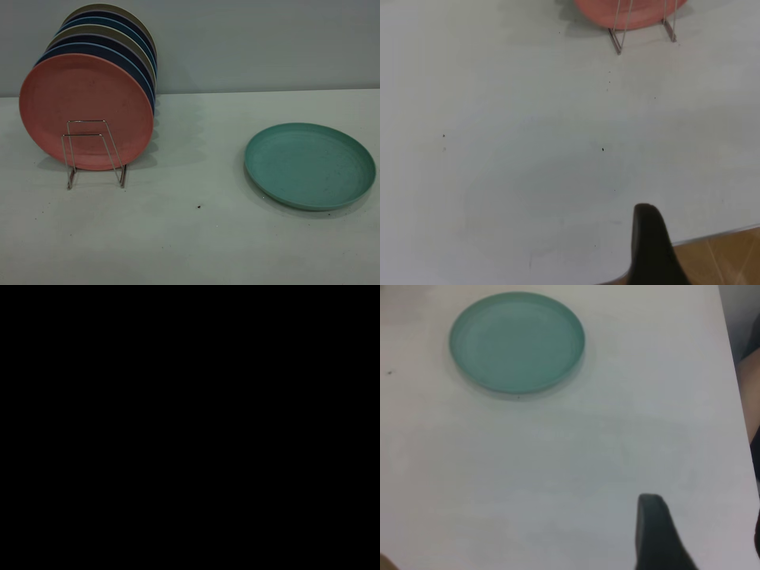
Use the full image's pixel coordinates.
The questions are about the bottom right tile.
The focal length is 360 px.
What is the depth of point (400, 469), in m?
0.454
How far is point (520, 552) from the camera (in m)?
0.412
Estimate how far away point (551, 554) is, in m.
0.412
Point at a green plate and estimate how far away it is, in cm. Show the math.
Location: (517, 341)
Edge pixels: (449, 343), (584, 343)
Size in the image = 584 - 449 = 135 px
True size ≈ 20.2 cm
Depth = focal length × true size / size in the image = 360 × 20.2 / 135 = 53.9 cm
